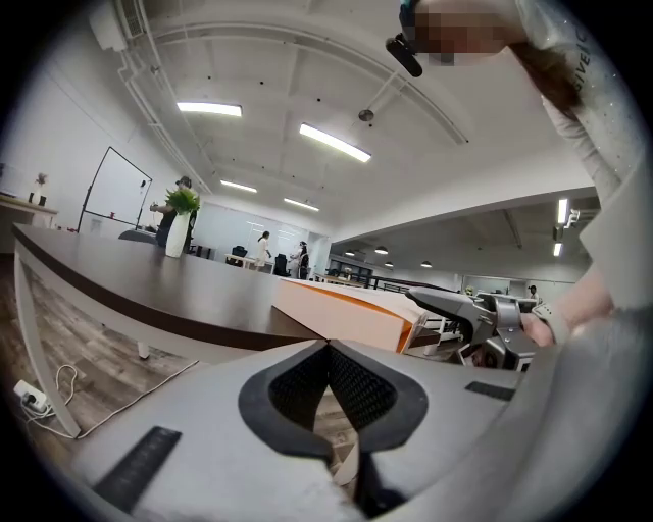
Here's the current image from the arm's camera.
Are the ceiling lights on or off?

switched on

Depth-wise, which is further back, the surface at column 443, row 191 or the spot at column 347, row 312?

The surface at column 443, row 191

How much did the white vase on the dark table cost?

I can't tell the vase's price from this photo.

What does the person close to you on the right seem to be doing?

handling a gripper device

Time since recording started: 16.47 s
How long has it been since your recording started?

It has been 16.47 s since the recording started.

